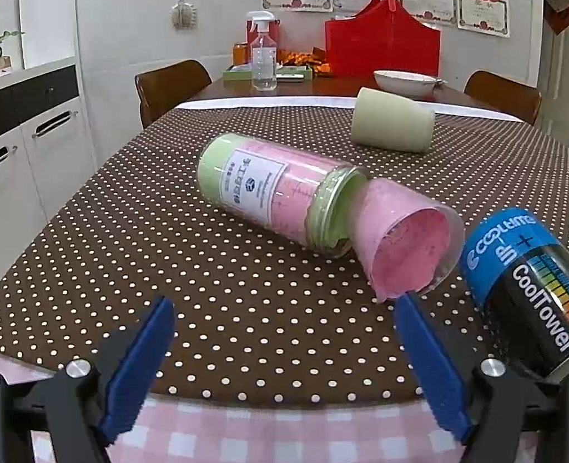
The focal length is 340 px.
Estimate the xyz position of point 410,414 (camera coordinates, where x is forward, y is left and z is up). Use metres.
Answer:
(0.144, -0.062, -0.091)

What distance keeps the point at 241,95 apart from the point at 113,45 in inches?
34.69

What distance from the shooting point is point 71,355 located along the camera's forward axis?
162mm

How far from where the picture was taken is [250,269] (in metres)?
0.24

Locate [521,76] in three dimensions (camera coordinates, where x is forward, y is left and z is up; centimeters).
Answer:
(121.5, -113.5, 71.4)

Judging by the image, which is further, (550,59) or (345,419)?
(550,59)

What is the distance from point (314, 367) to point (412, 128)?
0.34 meters

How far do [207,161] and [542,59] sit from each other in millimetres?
2608

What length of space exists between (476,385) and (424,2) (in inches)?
58.80

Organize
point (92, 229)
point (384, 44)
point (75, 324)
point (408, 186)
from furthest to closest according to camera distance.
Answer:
1. point (384, 44)
2. point (408, 186)
3. point (92, 229)
4. point (75, 324)

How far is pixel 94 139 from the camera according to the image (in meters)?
1.41

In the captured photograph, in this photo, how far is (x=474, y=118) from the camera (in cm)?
63.5

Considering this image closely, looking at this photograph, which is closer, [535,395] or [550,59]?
[535,395]

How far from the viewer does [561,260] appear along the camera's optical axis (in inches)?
5.25

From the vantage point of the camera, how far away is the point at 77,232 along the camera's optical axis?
0.28 metres

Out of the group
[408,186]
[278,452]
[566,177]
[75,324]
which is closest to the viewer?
[278,452]

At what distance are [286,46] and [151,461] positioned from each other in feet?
4.50

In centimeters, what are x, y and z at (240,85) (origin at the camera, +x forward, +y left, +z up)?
(93.5, 13.1, 42.7)

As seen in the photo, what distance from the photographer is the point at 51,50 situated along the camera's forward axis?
3.704 ft

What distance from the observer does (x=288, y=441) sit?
136 millimetres

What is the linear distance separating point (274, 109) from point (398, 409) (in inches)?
23.19

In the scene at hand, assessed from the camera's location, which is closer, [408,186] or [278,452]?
[278,452]

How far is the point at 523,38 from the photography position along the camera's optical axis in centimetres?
111.2
